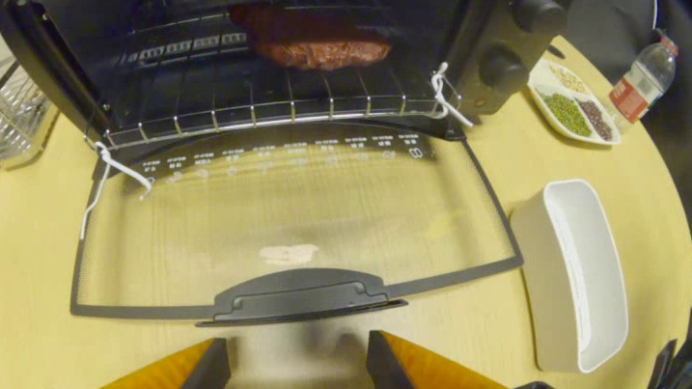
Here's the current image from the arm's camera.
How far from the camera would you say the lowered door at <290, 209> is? From the viewpoint of this photo, the lowered door at <290, 209> is 19 cm away.
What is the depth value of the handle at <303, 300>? The depth of the handle at <303, 300> is 16 cm.
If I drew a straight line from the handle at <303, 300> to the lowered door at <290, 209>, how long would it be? The handle at <303, 300> and the lowered door at <290, 209> sit about 7 cm from each other.
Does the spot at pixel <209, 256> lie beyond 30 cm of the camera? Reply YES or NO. NO
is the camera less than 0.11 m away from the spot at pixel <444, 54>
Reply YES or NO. NO
